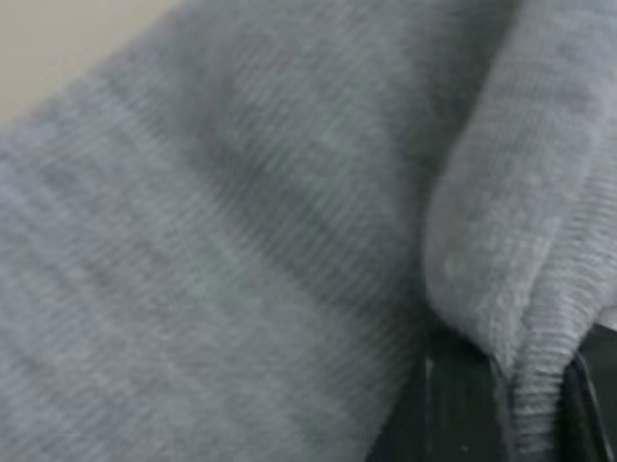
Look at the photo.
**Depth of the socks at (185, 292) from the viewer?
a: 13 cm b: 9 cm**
b

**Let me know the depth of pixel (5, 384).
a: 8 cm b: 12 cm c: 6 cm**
a

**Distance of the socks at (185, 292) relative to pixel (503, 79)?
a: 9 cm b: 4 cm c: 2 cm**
b

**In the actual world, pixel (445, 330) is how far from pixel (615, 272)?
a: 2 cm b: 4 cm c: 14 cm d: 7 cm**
a

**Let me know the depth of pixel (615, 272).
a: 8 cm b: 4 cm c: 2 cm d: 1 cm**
a

